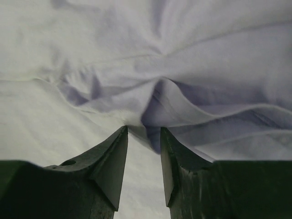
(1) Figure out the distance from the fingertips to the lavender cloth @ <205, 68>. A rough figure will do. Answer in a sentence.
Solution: Measured at the fingertips, my distance to the lavender cloth @ <205, 68> is 7cm.
